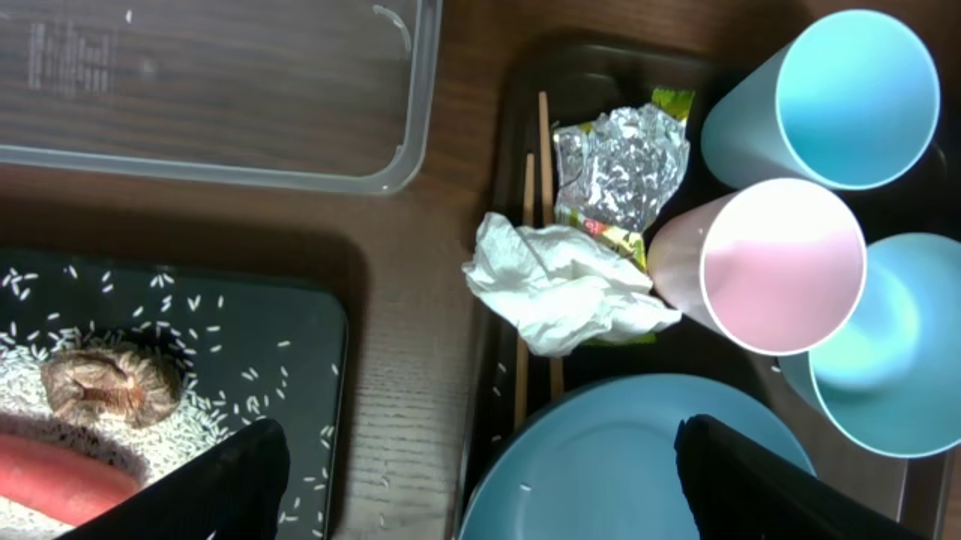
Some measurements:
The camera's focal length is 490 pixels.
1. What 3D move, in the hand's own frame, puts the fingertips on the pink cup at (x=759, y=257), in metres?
0.146 metres to the right, 0.035 metres down and 0.164 metres forward
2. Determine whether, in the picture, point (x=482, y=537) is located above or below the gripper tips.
Below
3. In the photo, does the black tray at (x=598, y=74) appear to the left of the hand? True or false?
False
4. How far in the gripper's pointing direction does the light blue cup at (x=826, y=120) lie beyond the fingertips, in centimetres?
19.5 centimetres
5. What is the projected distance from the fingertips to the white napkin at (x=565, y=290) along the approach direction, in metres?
0.153 metres
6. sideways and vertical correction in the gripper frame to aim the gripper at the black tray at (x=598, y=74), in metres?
0.066 metres to the right and 0.050 metres up
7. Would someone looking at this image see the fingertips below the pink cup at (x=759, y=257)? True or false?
True
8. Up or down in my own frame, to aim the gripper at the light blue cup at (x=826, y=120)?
Up
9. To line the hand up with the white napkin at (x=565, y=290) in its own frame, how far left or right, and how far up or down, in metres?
0.042 metres to the right and 0.048 metres down
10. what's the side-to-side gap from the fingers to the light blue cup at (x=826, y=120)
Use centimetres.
18.2 centimetres to the right
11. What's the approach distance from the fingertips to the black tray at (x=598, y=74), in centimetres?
23.5 centimetres
